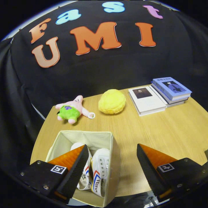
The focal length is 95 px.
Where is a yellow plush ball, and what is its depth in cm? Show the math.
Position in the image: (112, 101)
Edge pixels: (98, 100), (125, 102)
Size in pixels = sqrt((125 - 98)^2 + (102 - 100)^2) = 27 px
True size ≈ 14.4 cm
Depth = focal length * true size / size in pixels = 95 * 14.4 / 27 = 50.7 cm
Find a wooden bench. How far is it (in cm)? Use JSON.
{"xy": [173, 130], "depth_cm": 36.6}
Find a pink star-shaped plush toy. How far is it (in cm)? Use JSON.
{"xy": [73, 109], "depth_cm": 49.6}
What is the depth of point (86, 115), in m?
0.55
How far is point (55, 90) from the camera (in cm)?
78.0
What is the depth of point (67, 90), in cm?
78.9
